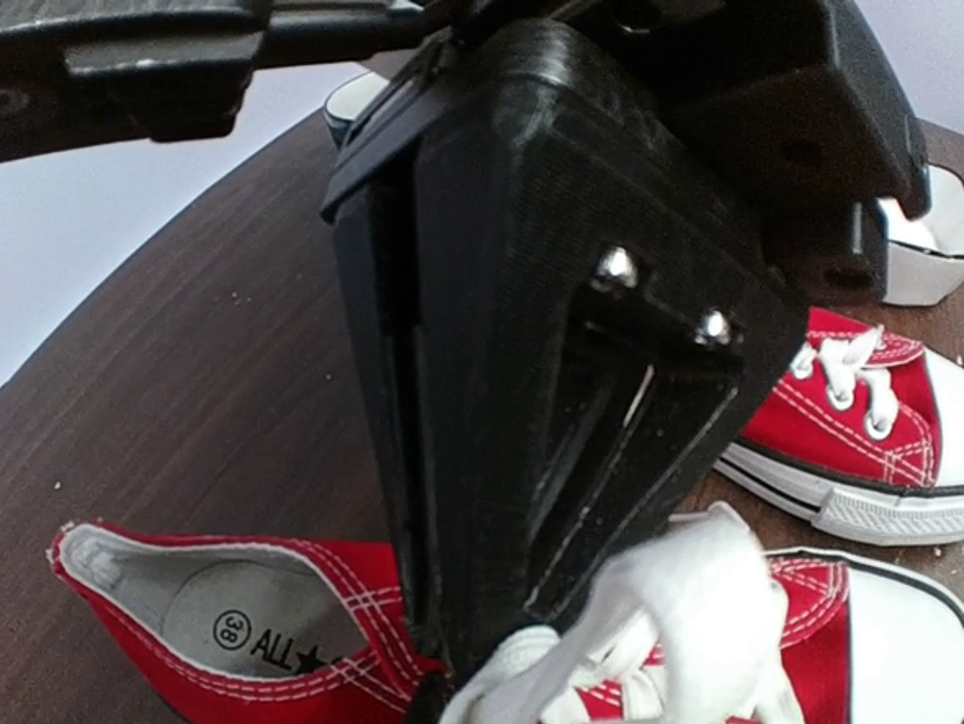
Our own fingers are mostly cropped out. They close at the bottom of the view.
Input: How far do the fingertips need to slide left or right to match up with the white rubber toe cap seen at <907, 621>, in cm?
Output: 11.2 cm right
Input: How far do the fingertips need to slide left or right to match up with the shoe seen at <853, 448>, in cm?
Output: 11.7 cm right
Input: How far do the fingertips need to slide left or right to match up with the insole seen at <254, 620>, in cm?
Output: 6.4 cm left
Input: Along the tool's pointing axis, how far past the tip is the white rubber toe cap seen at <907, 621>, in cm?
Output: 0.6 cm
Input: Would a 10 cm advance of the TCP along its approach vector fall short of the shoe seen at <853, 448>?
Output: No
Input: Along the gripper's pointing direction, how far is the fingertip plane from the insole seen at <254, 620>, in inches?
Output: 2.0 in
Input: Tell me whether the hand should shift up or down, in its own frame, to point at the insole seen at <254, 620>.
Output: Down
